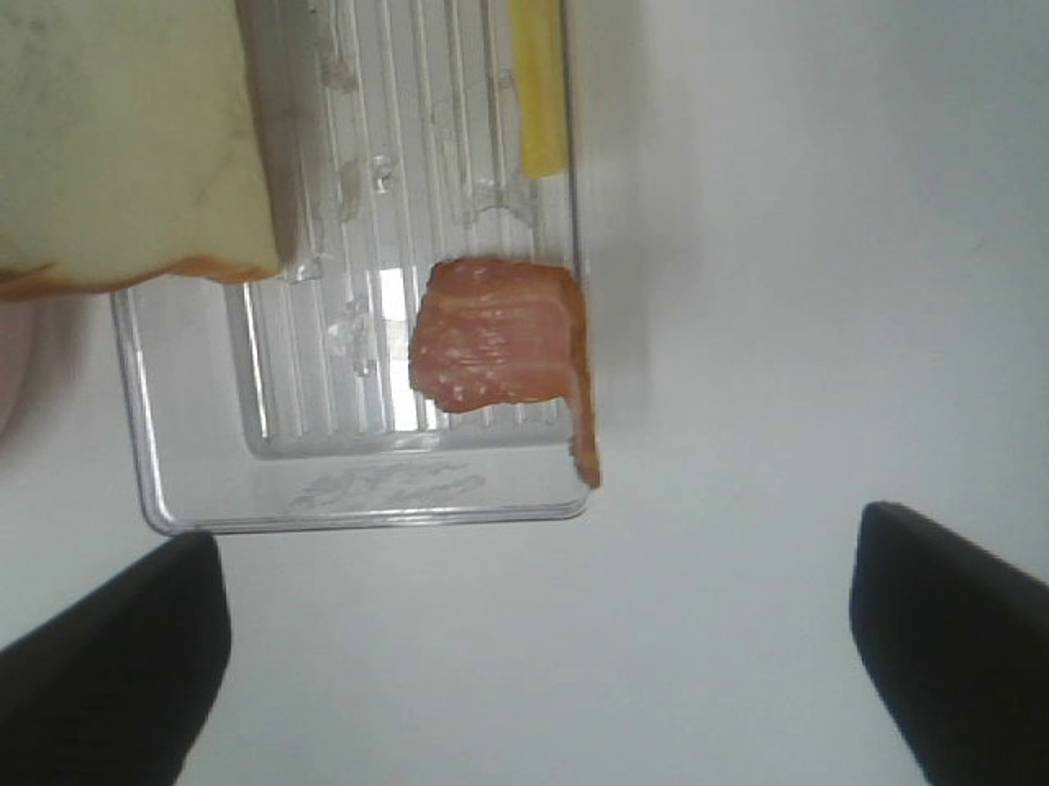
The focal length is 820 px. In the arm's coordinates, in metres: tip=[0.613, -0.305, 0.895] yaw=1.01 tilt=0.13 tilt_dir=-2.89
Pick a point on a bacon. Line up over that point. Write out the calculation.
Bacon: pixel (500, 326)
Spot straight below the gripper: (555, 353)
Gap right in the image ≈ -0.018 m
Gap up in the image ≈ 0.004 m
Image right, in the arm's axes = (cos(yaw), sin(yaw)) = (cos(1.01), sin(1.01)) = (0.532, 0.847)
Image up, in the arm's axes = (-sin(yaw), cos(yaw)) = (-0.847, 0.532)
Move = gap right × image right + gap up × image up = -0.018 × (0.532, 0.847) + 0.004 × (-0.847, 0.532) = (-0.013, -0.013) m
Goal = tip + move = (0.613, -0.305) + (-0.013, -0.013) = (0.600, -0.318) m
Distance to move = √((-0.013)² + (-0.013)²) = 0.018 m
Lined up before moving (within 0.02 m)? 0.018 < 0.02, so yes
